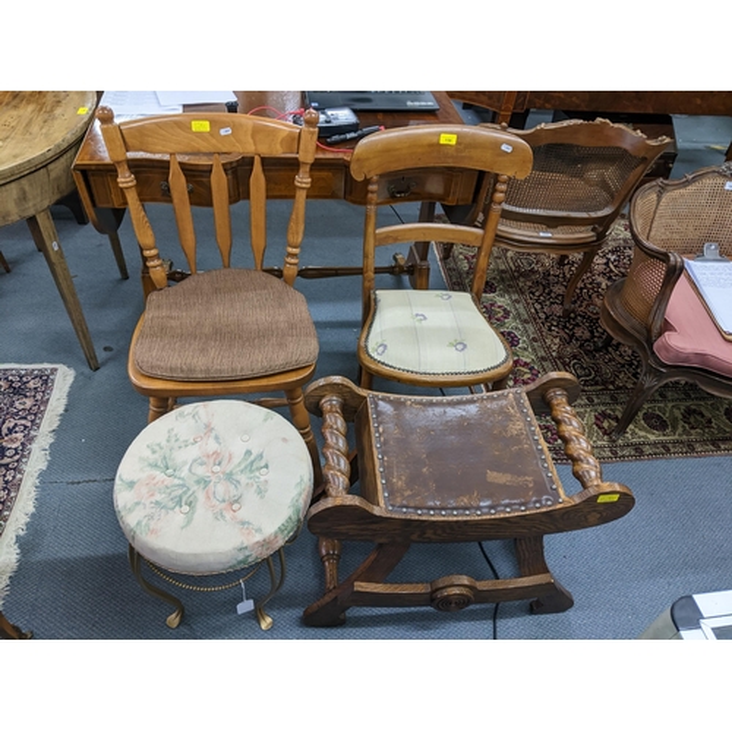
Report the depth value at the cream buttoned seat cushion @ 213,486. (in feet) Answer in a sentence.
The distance from the camera to the cream buttoned seat cushion @ 213,486 is 4.6 ft.
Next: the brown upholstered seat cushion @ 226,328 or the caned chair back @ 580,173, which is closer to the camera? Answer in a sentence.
Between the caned chair back @ 580,173 and the brown upholstered seat cushion @ 226,328, the nearer to the camera turns out to be the brown upholstered seat cushion.
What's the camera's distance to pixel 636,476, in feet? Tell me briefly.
The scene depth at pixel 636,476 is 6.6 ft.
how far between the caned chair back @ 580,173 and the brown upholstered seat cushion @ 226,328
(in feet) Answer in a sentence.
The caned chair back @ 580,173 and the brown upholstered seat cushion @ 226,328 are 3.6 ft apart.
